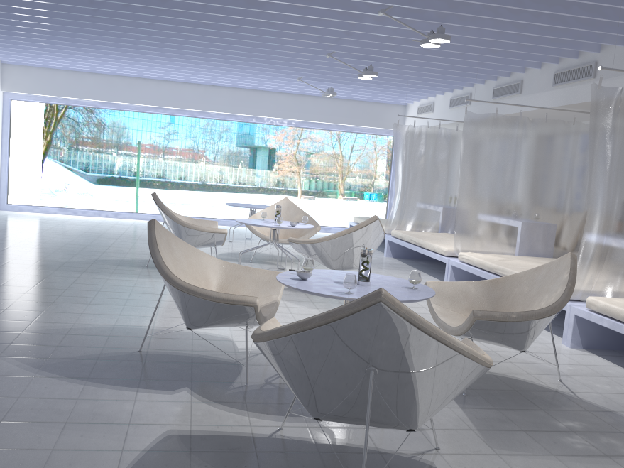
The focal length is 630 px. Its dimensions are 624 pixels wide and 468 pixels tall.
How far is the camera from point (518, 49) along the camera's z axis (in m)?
6.33

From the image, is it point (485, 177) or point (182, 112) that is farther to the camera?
point (182, 112)

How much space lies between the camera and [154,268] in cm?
627

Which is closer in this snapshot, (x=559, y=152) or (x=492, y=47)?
(x=492, y=47)

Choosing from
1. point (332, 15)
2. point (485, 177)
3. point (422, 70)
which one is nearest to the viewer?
point (332, 15)

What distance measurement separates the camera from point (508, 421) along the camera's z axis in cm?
300

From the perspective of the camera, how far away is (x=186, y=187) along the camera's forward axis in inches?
503

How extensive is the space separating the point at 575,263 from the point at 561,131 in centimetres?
365

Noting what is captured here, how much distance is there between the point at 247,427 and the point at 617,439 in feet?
5.51

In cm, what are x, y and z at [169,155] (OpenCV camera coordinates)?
(-289, -159, 1266)

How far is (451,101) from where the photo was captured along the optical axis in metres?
9.51

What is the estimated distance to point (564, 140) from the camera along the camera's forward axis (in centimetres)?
681

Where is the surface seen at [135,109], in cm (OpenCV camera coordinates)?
(-306, -217, 1088)

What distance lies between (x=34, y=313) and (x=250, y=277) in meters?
1.54

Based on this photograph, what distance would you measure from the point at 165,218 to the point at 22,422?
3.84m

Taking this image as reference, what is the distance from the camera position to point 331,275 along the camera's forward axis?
11.4 feet

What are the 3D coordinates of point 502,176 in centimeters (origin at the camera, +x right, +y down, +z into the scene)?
(202, -61, 674)

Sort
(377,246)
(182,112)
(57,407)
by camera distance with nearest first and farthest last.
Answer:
(57,407)
(377,246)
(182,112)

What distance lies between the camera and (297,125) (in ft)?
37.5

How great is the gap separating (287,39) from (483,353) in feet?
17.6

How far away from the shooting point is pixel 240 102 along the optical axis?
1106cm

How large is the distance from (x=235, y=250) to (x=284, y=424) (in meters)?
5.64

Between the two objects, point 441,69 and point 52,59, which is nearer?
point 441,69
